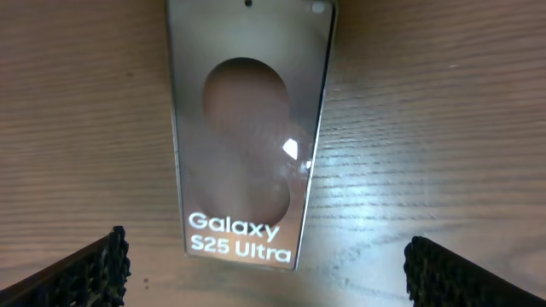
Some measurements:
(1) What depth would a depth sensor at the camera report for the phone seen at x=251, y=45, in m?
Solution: 0.126
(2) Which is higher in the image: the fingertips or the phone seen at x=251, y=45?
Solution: the phone seen at x=251, y=45
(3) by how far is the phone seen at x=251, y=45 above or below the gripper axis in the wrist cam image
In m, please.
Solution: 0.061 up
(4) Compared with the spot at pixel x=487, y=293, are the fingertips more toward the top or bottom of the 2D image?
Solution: top
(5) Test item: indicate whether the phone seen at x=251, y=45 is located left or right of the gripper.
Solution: left
